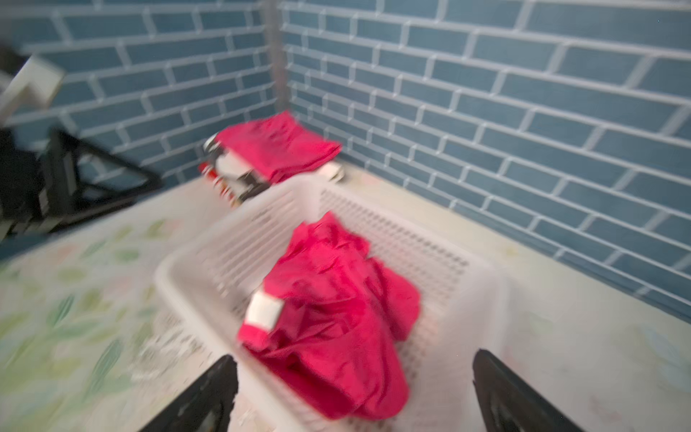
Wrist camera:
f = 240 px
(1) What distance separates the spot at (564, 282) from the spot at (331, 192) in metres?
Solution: Somewhere around 0.425 m.
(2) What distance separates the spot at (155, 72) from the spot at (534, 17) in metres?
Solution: Somewhere around 0.677 m.
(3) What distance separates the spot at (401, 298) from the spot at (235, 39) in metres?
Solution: Somewhere around 0.668 m.
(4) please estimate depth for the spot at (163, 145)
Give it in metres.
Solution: 0.562 m from the camera.
